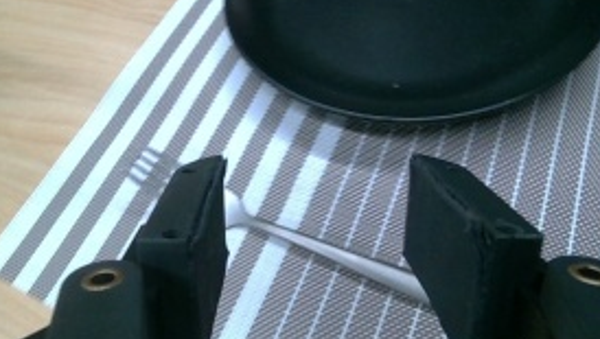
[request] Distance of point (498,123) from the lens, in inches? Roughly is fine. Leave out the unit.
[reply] 10
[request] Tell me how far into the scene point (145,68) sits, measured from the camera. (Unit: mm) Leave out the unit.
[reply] 298
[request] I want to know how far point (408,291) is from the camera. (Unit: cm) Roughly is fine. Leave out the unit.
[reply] 20
